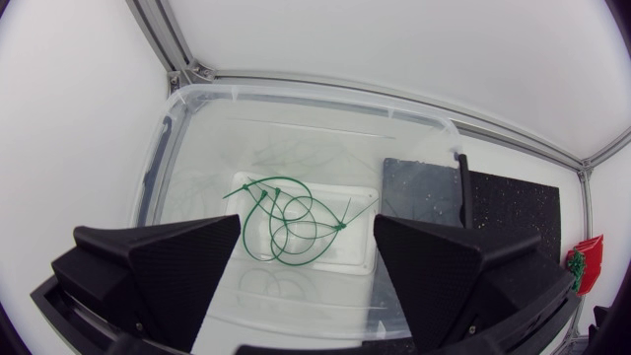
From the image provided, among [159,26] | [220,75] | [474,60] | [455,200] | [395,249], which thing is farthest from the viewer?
[220,75]

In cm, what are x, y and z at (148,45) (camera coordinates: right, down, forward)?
(-24.6, -17.9, 25.1)

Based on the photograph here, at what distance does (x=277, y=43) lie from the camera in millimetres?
316

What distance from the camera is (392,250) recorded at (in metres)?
0.09

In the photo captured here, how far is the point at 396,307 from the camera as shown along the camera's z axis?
25.4 cm

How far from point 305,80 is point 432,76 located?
223mm

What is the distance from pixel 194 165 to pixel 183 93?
0.568 ft

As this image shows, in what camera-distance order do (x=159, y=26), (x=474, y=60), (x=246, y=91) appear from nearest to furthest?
(x=246, y=91) → (x=159, y=26) → (x=474, y=60)

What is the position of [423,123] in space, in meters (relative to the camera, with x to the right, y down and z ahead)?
(0.107, -0.034, 0.182)

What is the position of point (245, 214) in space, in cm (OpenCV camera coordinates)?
(-8.8, 7.9, 31.4)

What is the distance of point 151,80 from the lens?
11.26 inches

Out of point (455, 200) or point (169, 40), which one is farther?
point (169, 40)

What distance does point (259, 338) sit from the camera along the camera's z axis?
24.7cm

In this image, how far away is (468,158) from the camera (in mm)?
354

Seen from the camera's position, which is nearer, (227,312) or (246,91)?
(246,91)

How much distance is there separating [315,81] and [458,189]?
288mm

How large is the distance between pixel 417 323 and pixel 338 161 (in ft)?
0.95

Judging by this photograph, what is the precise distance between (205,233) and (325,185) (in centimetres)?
26.1

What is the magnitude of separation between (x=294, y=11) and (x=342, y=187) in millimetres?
263

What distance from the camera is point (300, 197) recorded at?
321mm

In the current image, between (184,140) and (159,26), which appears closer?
(159,26)

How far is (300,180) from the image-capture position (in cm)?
33.0

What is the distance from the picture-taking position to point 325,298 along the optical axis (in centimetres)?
27.3
